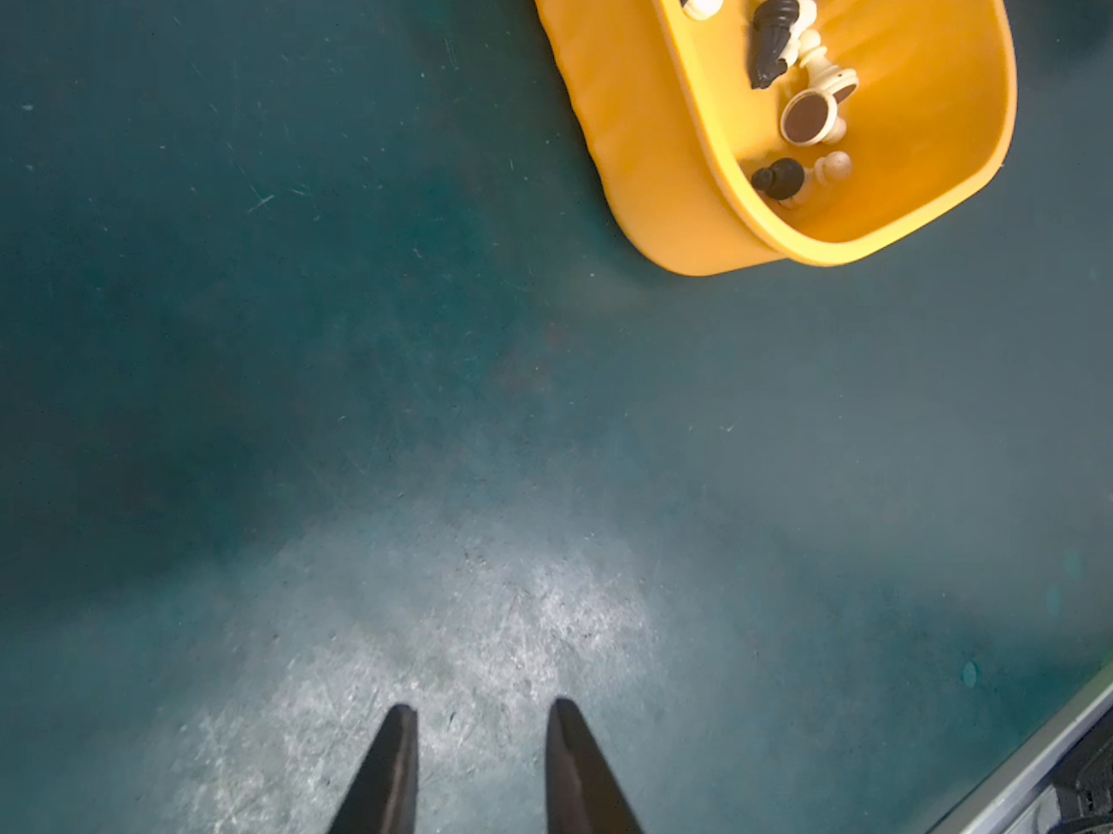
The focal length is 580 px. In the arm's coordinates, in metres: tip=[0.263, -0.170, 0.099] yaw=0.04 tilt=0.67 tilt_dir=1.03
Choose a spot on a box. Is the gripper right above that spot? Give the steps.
Box: pixel (626, 100)
Spot straight below the gripper: (365, 620)
Offset right in the picture ≈ 0.075 m
Offset up in the picture ≈ 0.153 m
Picture right, in the arm's axes = (cos(yaw), sin(yaw)) = (cos(0.04), sin(0.04)) = (0.999, 0.040)
Picture up, in the arm's axes = (-sin(yaw), cos(yaw)) = (-0.040, 0.999)
Move = offset right · picture right + offset up · picture up = 0.075 · (0.999, 0.040) + 0.153 · (-0.040, 0.999) = (0.069, 0.156) m
Goal = tip + move = (0.263, -0.170) + (0.069, 0.156) = (0.332, -0.014) m
Length of the move = √(0.069² + 0.156²) = 0.171 m
Lined up (within 0.02 m)? 0.171 ≥ 0.02, so no
